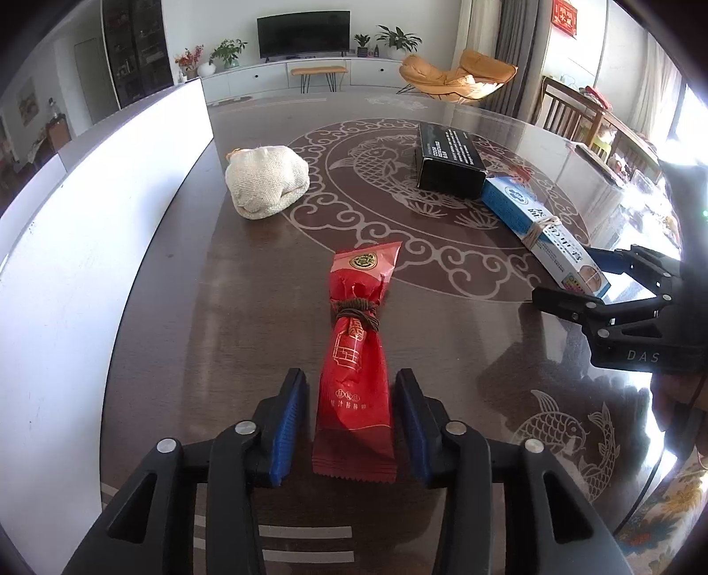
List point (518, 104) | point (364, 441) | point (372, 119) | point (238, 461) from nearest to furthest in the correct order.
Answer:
point (238, 461) → point (364, 441) → point (372, 119) → point (518, 104)

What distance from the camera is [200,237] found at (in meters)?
0.18

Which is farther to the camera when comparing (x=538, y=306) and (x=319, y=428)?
(x=538, y=306)

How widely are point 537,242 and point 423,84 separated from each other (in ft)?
6.37

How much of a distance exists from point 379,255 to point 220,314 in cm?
9.7

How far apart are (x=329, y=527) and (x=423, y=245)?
176mm

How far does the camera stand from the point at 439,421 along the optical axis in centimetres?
7.9

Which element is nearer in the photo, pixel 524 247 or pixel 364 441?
pixel 364 441

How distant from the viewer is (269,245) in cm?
17.8

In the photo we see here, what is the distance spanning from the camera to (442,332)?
14.5 centimetres

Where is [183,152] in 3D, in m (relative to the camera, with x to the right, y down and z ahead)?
(-0.178, -0.170, 0.224)

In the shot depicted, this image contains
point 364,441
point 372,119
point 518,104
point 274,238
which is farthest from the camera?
point 518,104

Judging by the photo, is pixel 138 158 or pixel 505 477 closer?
pixel 505 477

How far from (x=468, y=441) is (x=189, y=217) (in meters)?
0.25

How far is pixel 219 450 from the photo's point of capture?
6.2cm

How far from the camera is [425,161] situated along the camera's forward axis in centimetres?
19.4

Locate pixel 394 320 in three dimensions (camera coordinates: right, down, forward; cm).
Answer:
(2.6, 0.7, 14.9)

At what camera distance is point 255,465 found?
63mm

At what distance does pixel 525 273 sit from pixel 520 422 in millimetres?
111

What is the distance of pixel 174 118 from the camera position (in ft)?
0.62

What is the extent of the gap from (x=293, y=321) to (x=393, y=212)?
0.381 ft

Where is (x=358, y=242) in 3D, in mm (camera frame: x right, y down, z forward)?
(8, -44, 180)

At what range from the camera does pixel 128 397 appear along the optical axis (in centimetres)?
11.6
